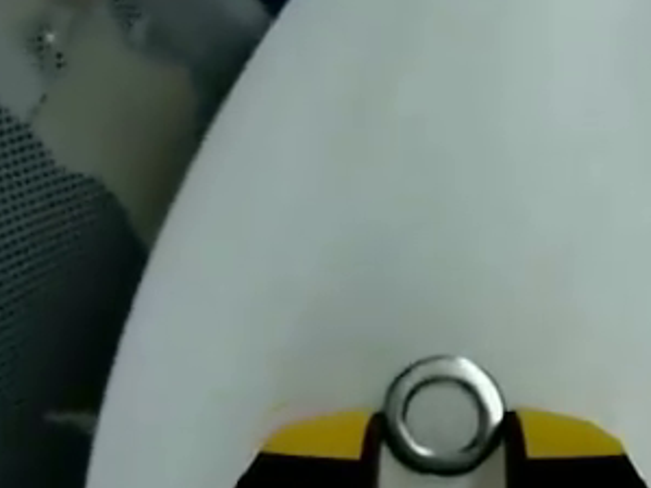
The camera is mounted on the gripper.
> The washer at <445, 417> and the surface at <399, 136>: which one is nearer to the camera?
washer at <445, 417>
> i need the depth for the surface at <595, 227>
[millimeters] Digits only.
133
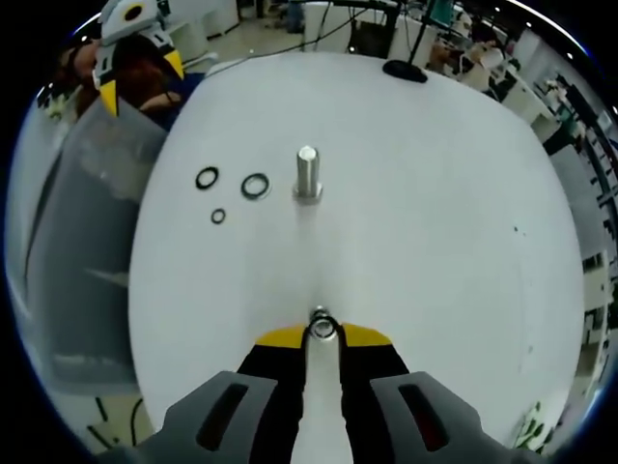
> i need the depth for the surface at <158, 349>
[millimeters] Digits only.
157
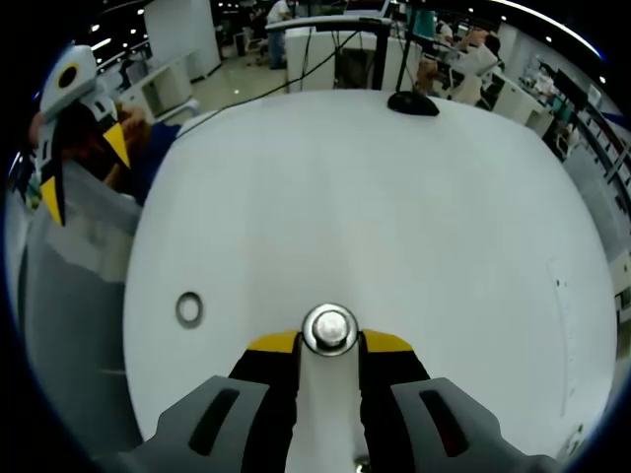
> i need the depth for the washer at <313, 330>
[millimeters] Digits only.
123
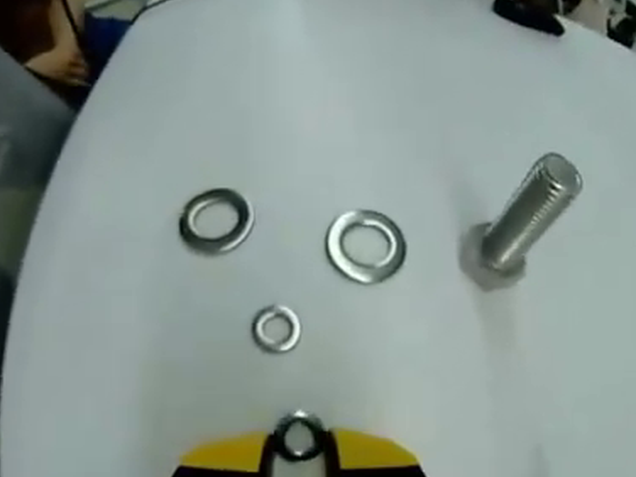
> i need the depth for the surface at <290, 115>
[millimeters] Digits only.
204
